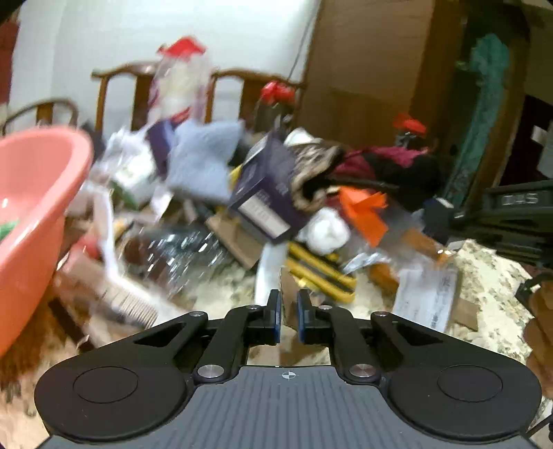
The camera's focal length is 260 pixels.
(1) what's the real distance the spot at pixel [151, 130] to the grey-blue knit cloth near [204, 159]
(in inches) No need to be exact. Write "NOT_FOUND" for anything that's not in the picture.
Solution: 4 inches
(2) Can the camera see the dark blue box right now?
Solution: yes
